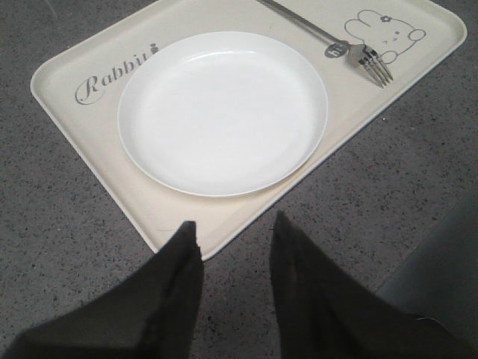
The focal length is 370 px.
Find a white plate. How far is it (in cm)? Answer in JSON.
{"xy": [222, 112], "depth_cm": 34.0}
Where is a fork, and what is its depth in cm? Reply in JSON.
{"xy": [362, 54], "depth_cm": 35.0}
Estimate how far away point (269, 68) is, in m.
0.36
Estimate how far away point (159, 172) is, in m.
0.30
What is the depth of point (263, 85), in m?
0.35
